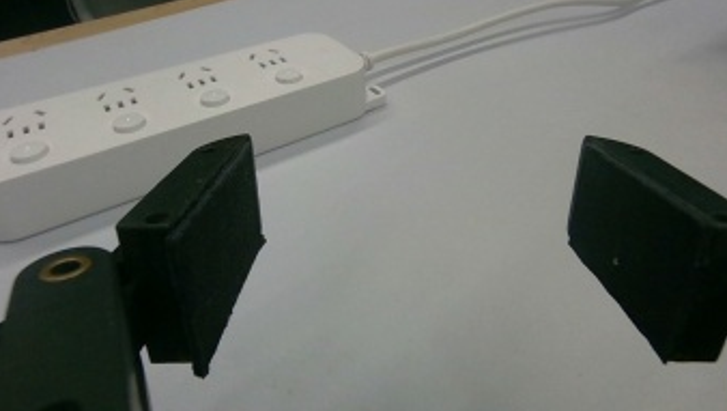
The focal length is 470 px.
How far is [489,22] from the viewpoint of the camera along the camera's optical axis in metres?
0.346

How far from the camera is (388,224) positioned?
215mm

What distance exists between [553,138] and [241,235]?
214mm

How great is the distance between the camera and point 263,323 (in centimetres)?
17.8

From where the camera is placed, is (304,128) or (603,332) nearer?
(603,332)

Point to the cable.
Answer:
(521,11)

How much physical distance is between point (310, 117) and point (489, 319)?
0.485 feet

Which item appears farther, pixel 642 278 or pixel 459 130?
pixel 459 130

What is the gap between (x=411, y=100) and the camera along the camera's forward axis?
29.9cm

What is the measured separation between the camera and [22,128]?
22.7cm

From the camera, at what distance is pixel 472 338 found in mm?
169

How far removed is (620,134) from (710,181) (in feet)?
0.173

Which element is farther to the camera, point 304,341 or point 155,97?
point 155,97

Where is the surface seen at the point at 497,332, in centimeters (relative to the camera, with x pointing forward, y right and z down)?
(17.0, 4.9, 4.6)

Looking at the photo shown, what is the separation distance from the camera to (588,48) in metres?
0.350

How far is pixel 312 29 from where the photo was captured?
0.391 metres

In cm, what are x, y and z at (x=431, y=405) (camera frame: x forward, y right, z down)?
(15.1, 2.2, 6.4)

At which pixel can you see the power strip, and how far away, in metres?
(143, 123), 0.226 metres

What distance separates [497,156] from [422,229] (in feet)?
0.235
